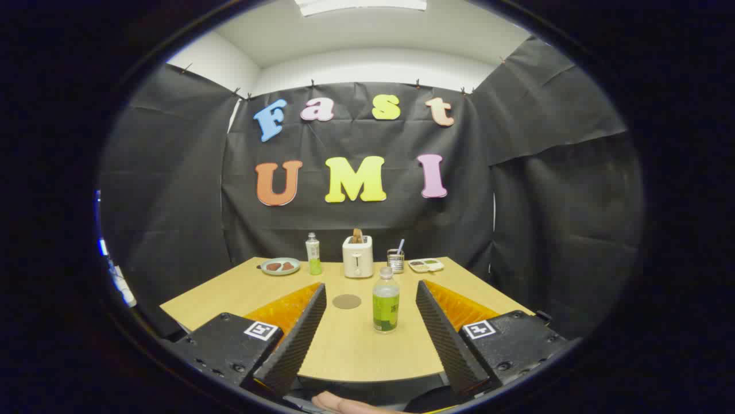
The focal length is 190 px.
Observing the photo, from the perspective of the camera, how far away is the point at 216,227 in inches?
35.09

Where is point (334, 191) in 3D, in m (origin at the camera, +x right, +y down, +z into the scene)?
(-0.213, -0.120, 1.015)

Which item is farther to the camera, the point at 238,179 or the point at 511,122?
the point at 238,179

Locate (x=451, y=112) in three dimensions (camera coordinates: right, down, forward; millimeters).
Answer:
(554, -790, 1035)

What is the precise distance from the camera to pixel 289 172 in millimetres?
998

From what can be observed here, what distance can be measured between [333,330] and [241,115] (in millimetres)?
1637

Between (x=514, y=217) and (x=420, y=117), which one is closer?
(x=514, y=217)

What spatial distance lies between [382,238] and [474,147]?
893mm

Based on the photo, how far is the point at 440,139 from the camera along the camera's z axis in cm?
104.0

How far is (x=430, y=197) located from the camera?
1.023 metres

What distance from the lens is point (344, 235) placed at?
1001 millimetres

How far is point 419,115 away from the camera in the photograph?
103.8cm

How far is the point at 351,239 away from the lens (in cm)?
88.8

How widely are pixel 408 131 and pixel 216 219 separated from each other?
4.671ft

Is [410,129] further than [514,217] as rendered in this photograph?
Yes

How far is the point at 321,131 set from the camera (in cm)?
102.3

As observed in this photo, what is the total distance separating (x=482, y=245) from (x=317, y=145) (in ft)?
4.092

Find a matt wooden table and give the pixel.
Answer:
[356,351]
